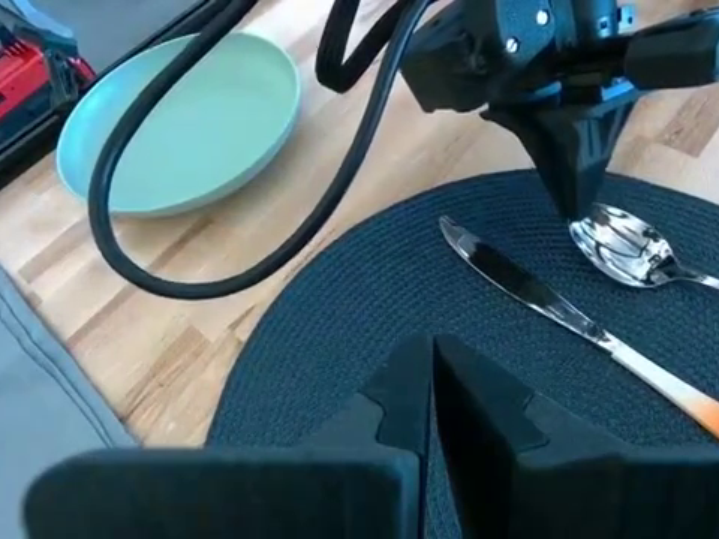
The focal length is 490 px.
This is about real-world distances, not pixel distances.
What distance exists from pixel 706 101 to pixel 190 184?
15.14 inches

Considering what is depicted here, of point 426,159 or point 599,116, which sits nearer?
point 599,116

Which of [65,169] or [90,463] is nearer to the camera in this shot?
[90,463]

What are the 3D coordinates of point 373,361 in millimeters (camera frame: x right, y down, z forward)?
(9, 54, 283)

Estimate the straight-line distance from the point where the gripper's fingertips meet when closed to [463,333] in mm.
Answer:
178

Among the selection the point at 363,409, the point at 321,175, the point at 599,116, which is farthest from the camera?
the point at 321,175

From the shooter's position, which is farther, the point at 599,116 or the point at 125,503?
the point at 599,116

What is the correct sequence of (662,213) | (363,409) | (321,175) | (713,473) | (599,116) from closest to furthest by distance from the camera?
(713,473), (363,409), (599,116), (662,213), (321,175)

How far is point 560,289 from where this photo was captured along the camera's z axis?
28.1 cm

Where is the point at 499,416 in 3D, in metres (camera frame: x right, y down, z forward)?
(0.019, 0.020, 0.065)

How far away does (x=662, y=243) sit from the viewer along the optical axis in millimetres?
270

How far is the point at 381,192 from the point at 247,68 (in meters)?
0.181

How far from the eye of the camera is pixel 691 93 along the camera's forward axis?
1.104 ft

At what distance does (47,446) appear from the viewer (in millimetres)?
298

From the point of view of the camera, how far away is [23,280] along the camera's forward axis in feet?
1.235

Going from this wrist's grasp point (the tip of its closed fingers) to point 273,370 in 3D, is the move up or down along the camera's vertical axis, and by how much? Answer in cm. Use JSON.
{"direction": "down", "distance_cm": 4.1}

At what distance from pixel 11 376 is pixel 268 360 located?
0.573 feet

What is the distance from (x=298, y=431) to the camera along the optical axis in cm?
27.2

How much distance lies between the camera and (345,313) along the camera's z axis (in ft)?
0.994

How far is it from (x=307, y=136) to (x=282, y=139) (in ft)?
0.113

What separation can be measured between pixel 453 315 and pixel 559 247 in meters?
0.080

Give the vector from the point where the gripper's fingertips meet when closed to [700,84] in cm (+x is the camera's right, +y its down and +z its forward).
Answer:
(10.5, -8.7, 5.7)

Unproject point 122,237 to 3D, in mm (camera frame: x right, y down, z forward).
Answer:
(-178, -24, 378)

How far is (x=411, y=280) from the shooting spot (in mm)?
305

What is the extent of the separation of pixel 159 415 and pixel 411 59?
0.802 feet

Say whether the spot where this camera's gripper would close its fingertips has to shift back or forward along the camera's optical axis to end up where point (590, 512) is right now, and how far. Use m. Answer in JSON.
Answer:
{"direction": "back", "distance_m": 0.069}

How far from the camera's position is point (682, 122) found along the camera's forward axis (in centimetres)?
32.5
